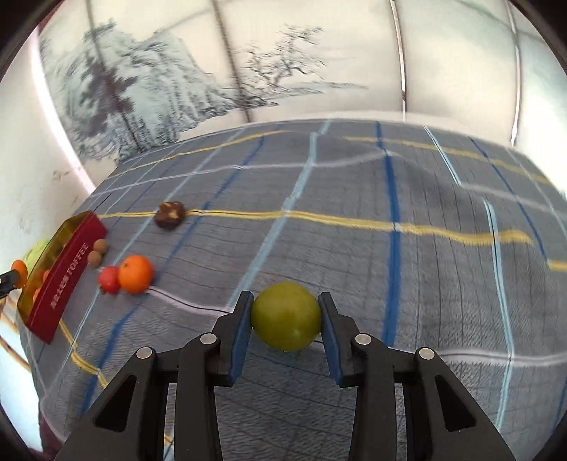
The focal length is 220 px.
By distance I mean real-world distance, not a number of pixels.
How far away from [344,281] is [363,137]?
0.272m

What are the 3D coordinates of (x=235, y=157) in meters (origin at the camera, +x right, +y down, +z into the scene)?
(-0.084, -0.142, 0.349)

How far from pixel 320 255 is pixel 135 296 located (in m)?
0.181

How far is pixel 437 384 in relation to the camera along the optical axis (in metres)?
0.050

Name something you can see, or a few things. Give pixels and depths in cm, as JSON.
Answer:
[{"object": "round green fruit", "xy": [285, 321], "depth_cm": 9.7}]

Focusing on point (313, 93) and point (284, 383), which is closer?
point (284, 383)

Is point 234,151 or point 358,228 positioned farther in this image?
point 234,151

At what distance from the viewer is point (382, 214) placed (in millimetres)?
187

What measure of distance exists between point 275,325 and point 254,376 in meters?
0.048

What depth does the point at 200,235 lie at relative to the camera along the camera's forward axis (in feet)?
0.712

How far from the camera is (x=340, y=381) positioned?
63 mm

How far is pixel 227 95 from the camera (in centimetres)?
57.1

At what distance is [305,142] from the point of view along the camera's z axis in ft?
1.033

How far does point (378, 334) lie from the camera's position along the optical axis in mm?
117

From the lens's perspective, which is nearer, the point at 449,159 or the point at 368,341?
the point at 368,341

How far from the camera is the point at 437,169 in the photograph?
223 millimetres

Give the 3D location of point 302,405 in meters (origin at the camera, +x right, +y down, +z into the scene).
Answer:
(0.010, 0.093, 0.097)

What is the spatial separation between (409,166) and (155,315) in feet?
0.966
